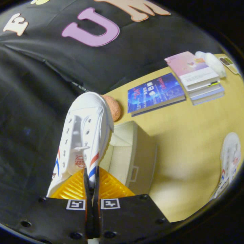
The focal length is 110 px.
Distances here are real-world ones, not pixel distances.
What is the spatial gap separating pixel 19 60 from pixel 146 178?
1086mm

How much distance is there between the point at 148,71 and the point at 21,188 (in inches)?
46.72

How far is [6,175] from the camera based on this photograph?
28.2 cm

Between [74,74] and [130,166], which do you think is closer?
[130,166]

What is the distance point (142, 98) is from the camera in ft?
1.576

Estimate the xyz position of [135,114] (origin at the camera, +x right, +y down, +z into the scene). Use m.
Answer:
(0.064, -0.040, 0.508)

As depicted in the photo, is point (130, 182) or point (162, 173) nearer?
point (130, 182)

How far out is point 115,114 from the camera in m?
0.522

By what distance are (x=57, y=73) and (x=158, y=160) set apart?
910 mm

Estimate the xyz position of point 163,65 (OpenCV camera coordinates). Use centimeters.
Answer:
(30.1, -41.8, 61.4)

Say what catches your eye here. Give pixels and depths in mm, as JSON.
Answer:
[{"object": "open box", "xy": [133, 156], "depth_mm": 216}]

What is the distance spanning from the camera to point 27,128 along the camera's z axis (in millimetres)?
470

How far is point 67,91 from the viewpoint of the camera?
28.91 inches

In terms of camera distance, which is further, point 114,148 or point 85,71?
point 85,71

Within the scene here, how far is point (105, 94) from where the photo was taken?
81.4cm

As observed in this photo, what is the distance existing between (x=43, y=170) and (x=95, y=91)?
786 mm

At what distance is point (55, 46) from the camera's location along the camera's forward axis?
1.607ft

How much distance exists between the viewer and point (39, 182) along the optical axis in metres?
0.425
